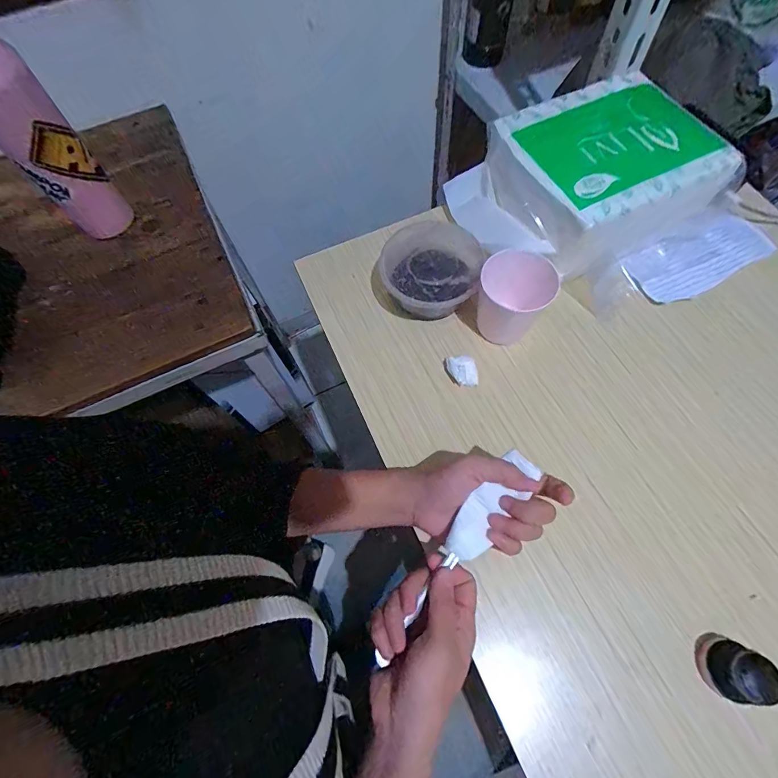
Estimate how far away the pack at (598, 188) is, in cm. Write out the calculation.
Edges: (509, 213), (695, 116)
Physical size: about 24.7 cm
Size in pixels = sqrt((695 - 509)^2 + (213 - 116)^2) = 210 px
Focal length: about 400 px
Depth = focal length * physical size / size in pixels = 400 * 24.7 / 210 = 47.0 cm
